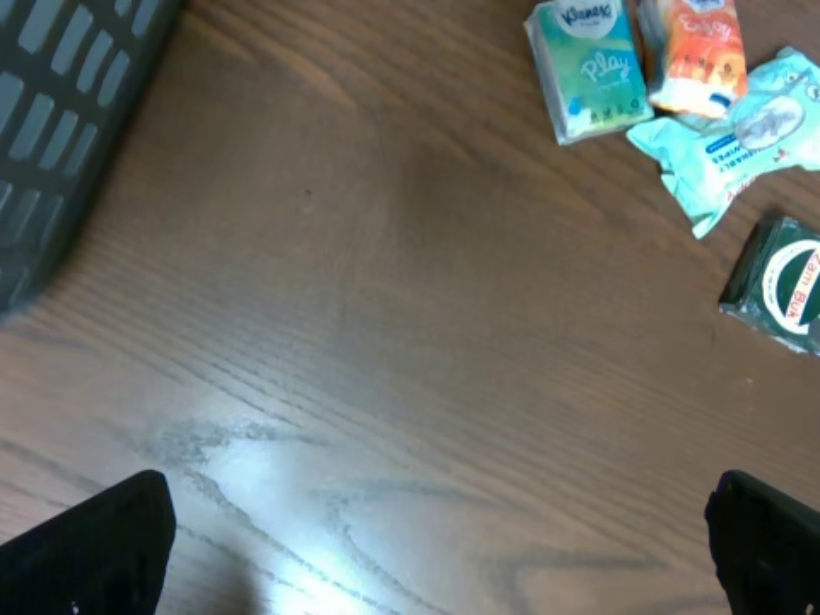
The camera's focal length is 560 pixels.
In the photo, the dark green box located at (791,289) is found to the right of the gripper.
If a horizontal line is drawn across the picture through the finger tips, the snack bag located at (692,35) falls above it.
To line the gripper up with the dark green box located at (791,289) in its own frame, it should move 20.9 cm to the right and 6.0 cm down.
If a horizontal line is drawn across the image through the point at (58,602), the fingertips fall above it.
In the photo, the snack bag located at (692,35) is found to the right of the gripper.
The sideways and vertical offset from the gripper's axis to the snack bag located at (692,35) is 13.4 cm to the right and 7.4 cm up.
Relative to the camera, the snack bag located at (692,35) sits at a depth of 28.8 cm.
